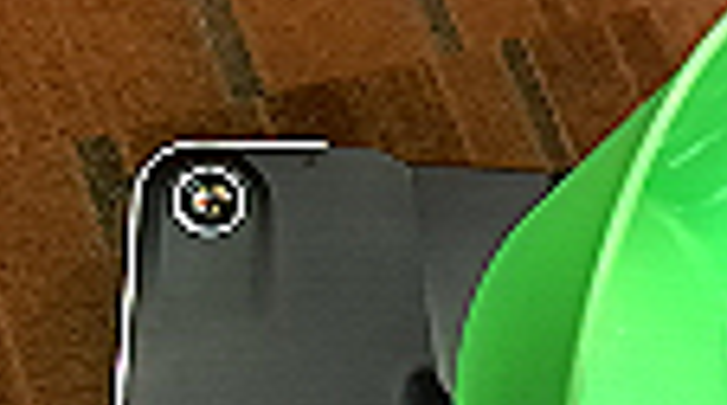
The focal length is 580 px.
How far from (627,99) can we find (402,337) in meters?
0.739

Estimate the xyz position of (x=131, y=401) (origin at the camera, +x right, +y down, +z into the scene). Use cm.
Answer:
(-16.0, 13.9, 41.0)

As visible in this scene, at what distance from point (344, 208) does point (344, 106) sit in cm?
35.5

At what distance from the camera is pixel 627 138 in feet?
0.385

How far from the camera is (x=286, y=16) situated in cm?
82.6

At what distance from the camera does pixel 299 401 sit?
43.7 centimetres

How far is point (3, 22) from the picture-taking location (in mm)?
705

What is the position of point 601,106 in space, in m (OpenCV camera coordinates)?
(0.404, -0.164, 0.978)

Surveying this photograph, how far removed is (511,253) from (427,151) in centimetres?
72.0

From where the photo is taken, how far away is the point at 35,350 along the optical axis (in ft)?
2.069

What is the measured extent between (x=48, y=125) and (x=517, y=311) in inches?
27.65

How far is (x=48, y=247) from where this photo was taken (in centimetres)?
65.9

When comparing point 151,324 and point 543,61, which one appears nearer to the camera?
point 151,324

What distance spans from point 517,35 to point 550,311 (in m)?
0.920

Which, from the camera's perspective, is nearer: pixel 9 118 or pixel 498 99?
pixel 9 118

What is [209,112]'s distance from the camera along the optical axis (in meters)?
0.756

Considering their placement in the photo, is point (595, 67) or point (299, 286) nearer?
point (299, 286)

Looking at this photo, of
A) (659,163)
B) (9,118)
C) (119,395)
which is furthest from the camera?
(9,118)

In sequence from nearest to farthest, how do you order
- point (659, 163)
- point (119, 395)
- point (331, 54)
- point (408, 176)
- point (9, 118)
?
point (659, 163), point (119, 395), point (408, 176), point (9, 118), point (331, 54)

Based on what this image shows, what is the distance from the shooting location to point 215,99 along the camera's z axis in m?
0.763

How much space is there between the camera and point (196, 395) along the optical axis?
1.382ft

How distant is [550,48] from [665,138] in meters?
0.884

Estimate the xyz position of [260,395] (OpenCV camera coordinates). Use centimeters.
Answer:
(-7.5, 14.3, 43.2)
